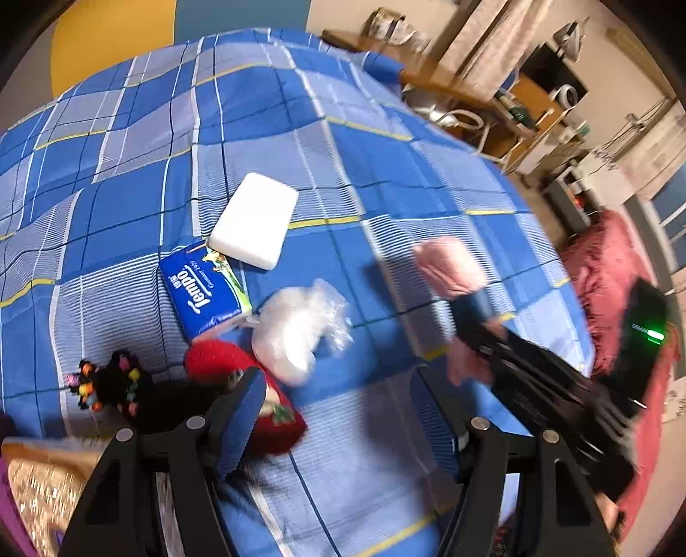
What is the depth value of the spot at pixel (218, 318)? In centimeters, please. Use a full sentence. From the lens, the spot at pixel (218, 318) is about 17.2 cm away.
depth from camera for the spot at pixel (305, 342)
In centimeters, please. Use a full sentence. The camera is separated from the spot at pixel (305, 342) by 16.8 cm.
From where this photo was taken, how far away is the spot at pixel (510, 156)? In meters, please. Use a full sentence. From the lens, the spot at pixel (510, 156) is about 1.366 m away.
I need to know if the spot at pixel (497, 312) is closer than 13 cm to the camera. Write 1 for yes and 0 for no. 0
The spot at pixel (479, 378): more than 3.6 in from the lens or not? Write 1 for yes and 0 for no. 1
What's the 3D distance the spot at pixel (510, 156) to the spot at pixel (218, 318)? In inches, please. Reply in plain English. Straight-line distance, the spot at pixel (510, 156) to the spot at pixel (218, 318): 80.9 in.
